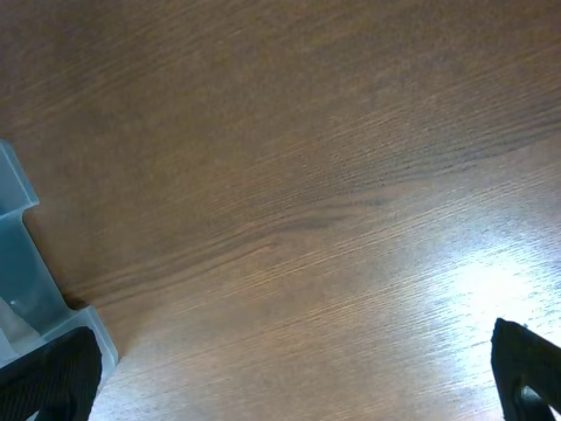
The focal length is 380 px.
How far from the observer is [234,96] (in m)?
0.305

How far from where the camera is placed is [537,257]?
12.40 inches

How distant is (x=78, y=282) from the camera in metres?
0.343

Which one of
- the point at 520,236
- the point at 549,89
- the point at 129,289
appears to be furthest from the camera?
the point at 129,289

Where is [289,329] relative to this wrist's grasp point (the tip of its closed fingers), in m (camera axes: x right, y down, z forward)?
(0.008, 0.072, 0.245)

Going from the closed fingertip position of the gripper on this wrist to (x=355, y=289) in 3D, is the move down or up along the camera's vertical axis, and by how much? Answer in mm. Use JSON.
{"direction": "down", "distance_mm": 34}

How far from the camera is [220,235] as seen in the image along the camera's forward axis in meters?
0.327

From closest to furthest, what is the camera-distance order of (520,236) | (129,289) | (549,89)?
(549,89) < (520,236) < (129,289)

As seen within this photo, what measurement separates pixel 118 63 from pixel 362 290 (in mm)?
278

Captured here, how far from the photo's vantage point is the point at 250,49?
0.975ft

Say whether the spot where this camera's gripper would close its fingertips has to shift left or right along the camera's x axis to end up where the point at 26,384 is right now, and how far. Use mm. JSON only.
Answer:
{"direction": "left", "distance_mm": 46}

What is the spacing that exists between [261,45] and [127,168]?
0.150 meters

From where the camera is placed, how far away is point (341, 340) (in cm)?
33.9

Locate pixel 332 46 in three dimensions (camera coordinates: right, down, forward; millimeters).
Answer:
(40, -127, 293)

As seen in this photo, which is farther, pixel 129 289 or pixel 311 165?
pixel 129 289

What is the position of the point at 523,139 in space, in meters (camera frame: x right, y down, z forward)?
(0.192, -0.056, 0.298)

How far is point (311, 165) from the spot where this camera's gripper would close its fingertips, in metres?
0.230

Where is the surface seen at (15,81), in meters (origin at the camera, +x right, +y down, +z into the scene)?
(-0.221, -0.108, 0.312)

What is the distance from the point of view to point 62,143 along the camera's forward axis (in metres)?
0.320

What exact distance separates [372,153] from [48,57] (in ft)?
0.905

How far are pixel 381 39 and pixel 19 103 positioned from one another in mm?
302

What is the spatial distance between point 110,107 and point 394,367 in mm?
334

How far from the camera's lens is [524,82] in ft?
0.951

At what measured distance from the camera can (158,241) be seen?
33.1cm

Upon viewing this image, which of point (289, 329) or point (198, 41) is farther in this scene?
point (289, 329)

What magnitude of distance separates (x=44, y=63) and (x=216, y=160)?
16.2 cm
